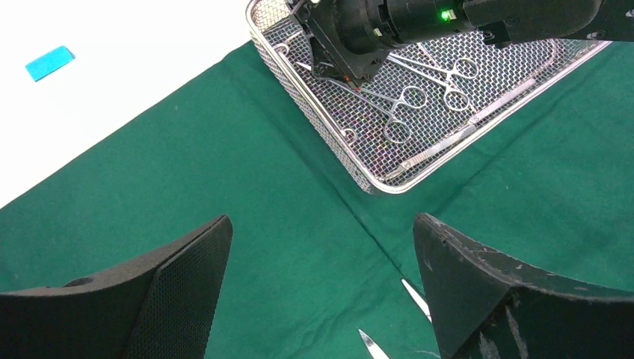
Question: From the tips of the fingers, how far is it to the scissors near (399, 60)? Report lengths in mm.
Answer: 311 mm

